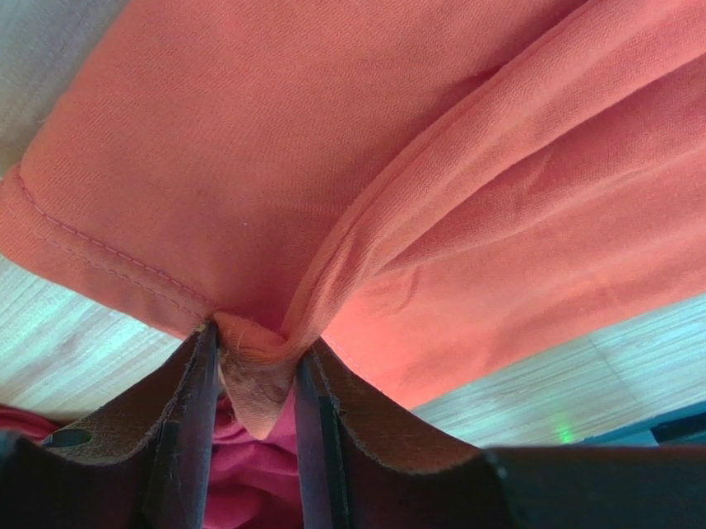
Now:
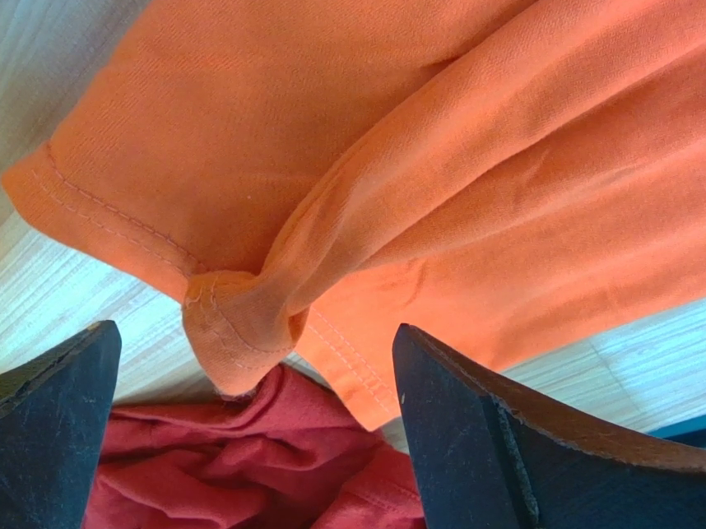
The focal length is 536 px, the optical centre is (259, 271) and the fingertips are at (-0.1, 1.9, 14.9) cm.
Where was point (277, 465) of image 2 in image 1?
[271, 469]
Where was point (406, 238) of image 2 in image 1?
[405, 254]
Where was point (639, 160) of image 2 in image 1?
[647, 163]
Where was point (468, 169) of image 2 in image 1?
[471, 184]
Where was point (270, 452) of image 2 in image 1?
[263, 457]
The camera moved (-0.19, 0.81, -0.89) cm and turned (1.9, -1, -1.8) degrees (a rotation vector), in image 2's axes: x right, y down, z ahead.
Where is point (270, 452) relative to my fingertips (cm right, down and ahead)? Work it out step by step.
Same point in image 1: (263, 457)
Lens distortion: small
Corrected for the turn = (263, 457) rotated by (-1.9, 1, 1.8) degrees = (266, 477)
Disparity in y = 477 - 452 = 25 px
Pixels from centre = 477 - 271 = 206 px
Depth = (focal length * move down - pixels from centre * move ahead) / disparity = (536 * 0.81 - 206 * (-0.89)) / 25 = (434.16 - (-183.34)) / 25 = 617.5 / 25 = 24.7 cm
Right of the camera = (x - centre x) * depth / focal length = (270 - 259) * 24.7 / 536 = 0.5 cm
Down from the camera = (y - centre y) * depth / focal length = (452 - 271) * 24.7 / 536 = 8.3 cm
Offset = (right, down, depth) - fingertips = (0.5, 8.3, 24.7) - (-0.1, 1.9, 14.9) = (0.6, 6.4, 9.8) cm
Between the fingers? no
